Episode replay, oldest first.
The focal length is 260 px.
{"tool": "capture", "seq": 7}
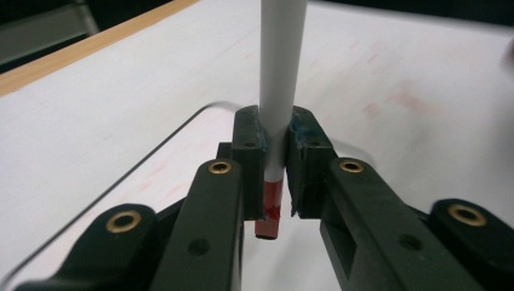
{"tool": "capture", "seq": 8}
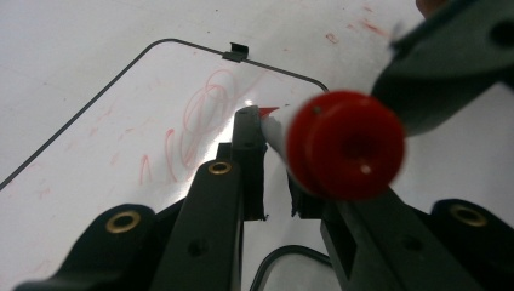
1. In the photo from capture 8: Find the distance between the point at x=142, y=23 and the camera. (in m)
Depth: 0.252 m.
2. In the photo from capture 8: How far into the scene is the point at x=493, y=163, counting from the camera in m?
Around 0.169 m.
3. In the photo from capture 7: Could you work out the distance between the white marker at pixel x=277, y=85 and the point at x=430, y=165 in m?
They're about 0.172 m apart.
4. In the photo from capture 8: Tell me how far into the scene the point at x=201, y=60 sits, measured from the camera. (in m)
The point at x=201, y=60 sits about 0.216 m away.
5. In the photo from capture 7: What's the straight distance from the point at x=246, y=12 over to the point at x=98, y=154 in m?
Around 0.322 m.
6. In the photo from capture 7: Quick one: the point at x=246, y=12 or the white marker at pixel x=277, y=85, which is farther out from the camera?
The more distant is the point at x=246, y=12.
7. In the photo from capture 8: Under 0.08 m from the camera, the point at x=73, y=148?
no
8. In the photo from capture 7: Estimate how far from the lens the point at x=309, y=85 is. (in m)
Estimated at 0.274 m.
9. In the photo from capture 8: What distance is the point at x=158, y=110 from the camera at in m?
Roughly 0.186 m from the viewpoint.
